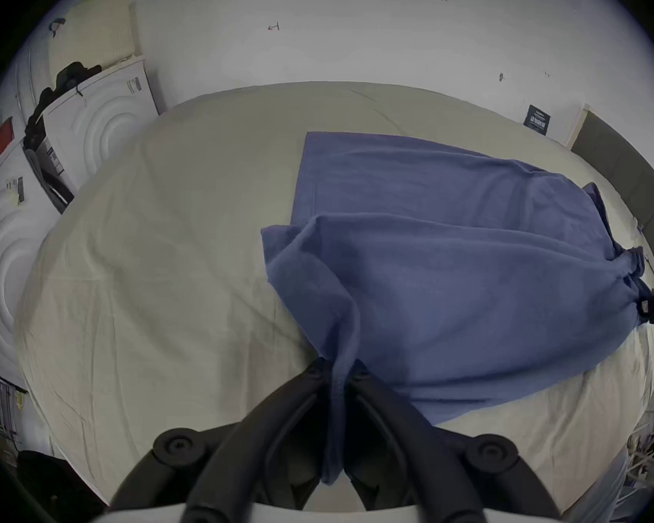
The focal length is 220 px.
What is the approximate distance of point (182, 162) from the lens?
0.868ft

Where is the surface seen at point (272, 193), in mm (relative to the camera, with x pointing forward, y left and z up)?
(200, 52, 65)

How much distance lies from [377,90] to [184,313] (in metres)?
0.751

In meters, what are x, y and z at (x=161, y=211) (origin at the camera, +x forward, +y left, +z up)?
(0.200, 0.191, 0.059)

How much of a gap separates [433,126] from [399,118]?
0.067 meters

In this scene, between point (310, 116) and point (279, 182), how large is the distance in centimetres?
21.4

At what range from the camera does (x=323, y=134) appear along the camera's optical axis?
0.887 ft

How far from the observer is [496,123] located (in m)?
0.461

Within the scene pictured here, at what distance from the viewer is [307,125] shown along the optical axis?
0.999ft

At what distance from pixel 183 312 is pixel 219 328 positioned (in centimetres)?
3.5

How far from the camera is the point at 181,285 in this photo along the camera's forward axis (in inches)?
5.83

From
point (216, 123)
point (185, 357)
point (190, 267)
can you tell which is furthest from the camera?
point (216, 123)

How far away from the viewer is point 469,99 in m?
0.653

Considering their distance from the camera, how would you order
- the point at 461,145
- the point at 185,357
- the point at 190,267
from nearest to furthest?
1. the point at 185,357
2. the point at 190,267
3. the point at 461,145

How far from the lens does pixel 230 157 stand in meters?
0.253

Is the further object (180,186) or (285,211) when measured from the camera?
(180,186)

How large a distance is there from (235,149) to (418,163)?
0.801 feet

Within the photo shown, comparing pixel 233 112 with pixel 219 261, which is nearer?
pixel 219 261

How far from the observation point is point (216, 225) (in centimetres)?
18.0

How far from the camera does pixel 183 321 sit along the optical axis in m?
0.133

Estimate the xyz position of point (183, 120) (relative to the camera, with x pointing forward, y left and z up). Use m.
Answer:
(0.441, 0.404, 0.396)

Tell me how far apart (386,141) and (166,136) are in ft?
1.621
